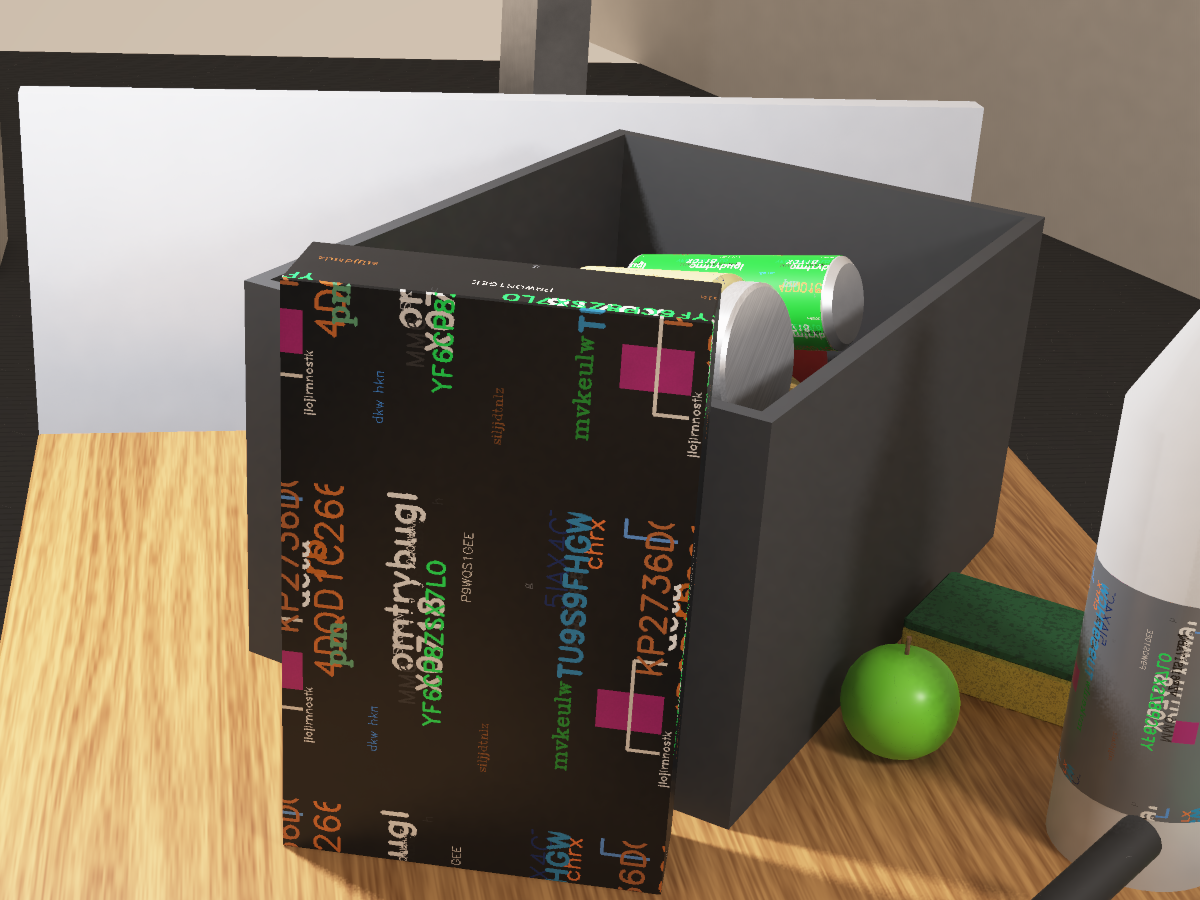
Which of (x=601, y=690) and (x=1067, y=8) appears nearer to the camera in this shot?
(x=601, y=690)

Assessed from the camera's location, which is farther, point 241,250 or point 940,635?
point 241,250

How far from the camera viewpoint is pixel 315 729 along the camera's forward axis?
2.948ft

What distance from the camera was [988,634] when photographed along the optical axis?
1.088m

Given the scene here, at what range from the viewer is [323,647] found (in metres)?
0.880

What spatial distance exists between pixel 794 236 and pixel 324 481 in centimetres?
51.8

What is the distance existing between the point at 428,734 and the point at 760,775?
7.43 inches

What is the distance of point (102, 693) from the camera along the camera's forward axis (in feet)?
3.416

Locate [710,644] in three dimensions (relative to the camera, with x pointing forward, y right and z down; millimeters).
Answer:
(930, 53, 93)

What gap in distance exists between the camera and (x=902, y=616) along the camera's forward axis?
1141 mm

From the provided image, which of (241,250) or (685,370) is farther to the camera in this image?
(241,250)

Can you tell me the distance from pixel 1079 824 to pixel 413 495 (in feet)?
1.209

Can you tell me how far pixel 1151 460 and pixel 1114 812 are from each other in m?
0.180

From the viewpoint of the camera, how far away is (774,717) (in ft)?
3.220

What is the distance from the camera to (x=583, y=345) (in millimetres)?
805

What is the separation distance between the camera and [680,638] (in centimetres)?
85.4

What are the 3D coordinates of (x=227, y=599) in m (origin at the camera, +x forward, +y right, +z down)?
(1.143, -0.219, 0.088)
